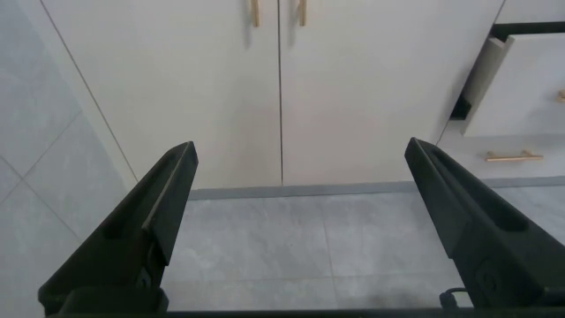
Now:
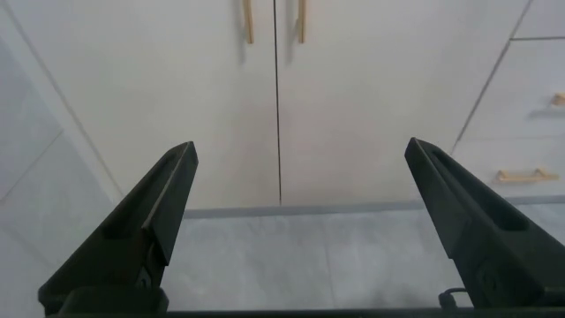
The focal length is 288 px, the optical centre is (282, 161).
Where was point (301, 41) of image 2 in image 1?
[302, 24]
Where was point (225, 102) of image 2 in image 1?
[232, 83]
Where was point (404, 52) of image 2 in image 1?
[396, 36]
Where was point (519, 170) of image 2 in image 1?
[507, 153]
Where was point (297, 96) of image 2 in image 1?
[297, 78]
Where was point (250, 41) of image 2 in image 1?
[256, 25]
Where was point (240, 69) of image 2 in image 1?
[246, 51]
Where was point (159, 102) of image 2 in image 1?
[171, 82]
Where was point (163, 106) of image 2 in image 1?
[175, 87]
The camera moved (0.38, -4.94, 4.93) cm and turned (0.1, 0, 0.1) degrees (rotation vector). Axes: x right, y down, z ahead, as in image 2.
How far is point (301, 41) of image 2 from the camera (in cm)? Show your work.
Same point in image 1: (302, 24)
Lens distortion: small
Corrected for the turn = (302, 24) rotated by (-0.1, 0, -0.1) degrees = (302, 25)
Parallax in y = 25 - 41 = -16 px
Pixels from centre = 25 - 161 = -136 px
Depth = (focal length × move down - pixels from centre × move ahead) / parallax = (288 × (-4.94) - (-136) × 4.93) / (-16) = (-1422.72 - (-670.48)) / (-16) = -752.24 / (-16) = 47.0 cm
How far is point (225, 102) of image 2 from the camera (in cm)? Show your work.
Same point in image 1: (232, 83)
Lens distortion: small
Corrected for the turn = (232, 83) rotated by (-0.1, 0, -0.1) degrees = (232, 84)
Parallax in y = 84 - 102 = -18 px
Pixels from centre = 84 - 161 = -77 px
Depth = (focal length × move down - pixels from centre × move ahead) / parallax = (288 × (-4.94) - (-77) × 4.93) / (-18) = (-1422.72 - (-379.61)) / (-18) = -1043.11 / (-18) = 58.0 cm
